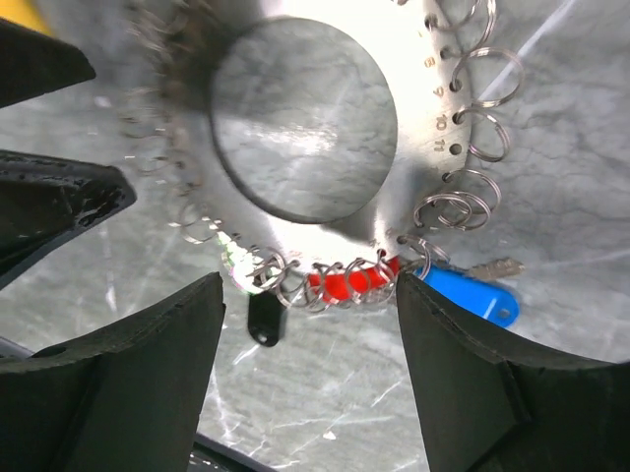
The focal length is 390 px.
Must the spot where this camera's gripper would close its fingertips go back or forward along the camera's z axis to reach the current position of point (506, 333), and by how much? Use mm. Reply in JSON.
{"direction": "back", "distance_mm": 62}

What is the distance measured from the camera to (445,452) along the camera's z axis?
9.2 centimetres

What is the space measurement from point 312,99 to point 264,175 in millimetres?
44

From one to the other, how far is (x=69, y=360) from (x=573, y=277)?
0.575ft

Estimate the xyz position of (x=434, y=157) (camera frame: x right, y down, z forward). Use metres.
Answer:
(0.045, -0.030, 0.153)

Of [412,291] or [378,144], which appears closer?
[412,291]

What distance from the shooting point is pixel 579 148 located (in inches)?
5.41

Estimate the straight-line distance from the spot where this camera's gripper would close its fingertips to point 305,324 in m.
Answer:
0.079

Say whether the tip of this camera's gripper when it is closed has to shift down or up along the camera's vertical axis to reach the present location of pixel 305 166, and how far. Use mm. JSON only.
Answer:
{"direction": "up", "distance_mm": 49}

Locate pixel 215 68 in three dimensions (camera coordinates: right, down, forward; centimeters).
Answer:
(-4.6, -7.2, 16.6)

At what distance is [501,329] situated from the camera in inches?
3.55

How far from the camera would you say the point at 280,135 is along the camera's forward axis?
172mm

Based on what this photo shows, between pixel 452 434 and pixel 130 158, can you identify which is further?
pixel 130 158

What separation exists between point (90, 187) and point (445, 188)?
0.126 m

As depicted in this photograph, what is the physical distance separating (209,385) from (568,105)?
0.273 meters

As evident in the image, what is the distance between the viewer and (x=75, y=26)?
0.179 meters

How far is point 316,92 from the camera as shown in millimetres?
158

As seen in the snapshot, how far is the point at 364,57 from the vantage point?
0.478 ft

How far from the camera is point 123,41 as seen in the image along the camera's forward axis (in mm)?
175

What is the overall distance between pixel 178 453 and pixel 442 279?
12.3 cm

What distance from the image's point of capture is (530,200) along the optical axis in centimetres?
15.1

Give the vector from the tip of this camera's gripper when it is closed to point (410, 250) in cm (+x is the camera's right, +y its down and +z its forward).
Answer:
(4.6, -1.1, 2.8)

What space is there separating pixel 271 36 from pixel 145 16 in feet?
0.196

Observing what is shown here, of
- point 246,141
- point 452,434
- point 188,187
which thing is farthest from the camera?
point 188,187

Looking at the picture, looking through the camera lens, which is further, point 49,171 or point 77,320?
point 77,320

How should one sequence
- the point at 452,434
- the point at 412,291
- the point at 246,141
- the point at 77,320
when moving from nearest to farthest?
the point at 452,434, the point at 412,291, the point at 246,141, the point at 77,320

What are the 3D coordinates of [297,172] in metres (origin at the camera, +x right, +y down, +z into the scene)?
(-0.011, -0.028, 0.178)
